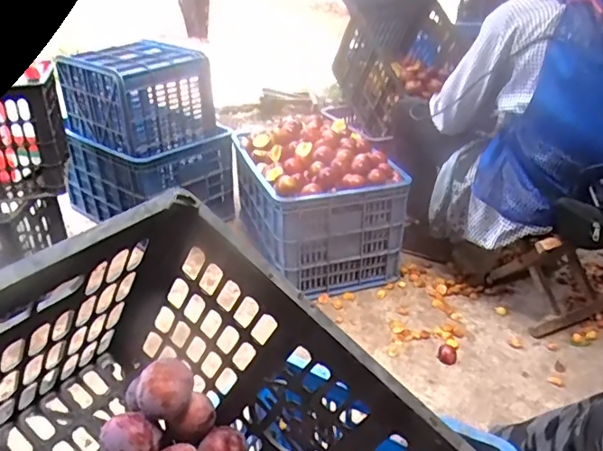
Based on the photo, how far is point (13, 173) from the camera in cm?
132.1

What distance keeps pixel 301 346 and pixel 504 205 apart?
0.893 meters

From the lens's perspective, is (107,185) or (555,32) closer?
(555,32)

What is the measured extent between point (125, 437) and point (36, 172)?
98.9 centimetres

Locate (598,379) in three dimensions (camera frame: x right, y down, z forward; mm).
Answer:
(669, 347, 1191)

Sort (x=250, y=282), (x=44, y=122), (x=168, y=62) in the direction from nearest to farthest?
(x=250, y=282), (x=44, y=122), (x=168, y=62)

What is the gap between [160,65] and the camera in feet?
4.933

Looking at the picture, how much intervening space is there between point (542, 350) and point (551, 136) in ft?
1.669

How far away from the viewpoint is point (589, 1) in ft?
3.225

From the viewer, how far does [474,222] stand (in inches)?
52.89

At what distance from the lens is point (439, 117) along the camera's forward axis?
4.419 ft

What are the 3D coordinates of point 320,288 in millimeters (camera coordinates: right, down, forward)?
(50, 171, 1437)

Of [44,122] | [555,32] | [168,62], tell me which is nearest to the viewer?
[555,32]

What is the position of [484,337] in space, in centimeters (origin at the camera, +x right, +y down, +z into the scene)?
(45.5, 28.0, 131.3)

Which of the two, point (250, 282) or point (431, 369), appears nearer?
point (250, 282)

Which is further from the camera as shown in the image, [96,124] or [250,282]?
[96,124]

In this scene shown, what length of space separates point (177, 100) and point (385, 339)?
3.035 feet

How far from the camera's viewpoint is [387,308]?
1415 millimetres

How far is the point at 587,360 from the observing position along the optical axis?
4.092ft

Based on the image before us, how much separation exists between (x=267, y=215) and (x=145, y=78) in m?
0.533

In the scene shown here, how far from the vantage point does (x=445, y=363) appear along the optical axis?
4.074ft

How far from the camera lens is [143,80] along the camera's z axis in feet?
4.856

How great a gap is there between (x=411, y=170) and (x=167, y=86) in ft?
2.548
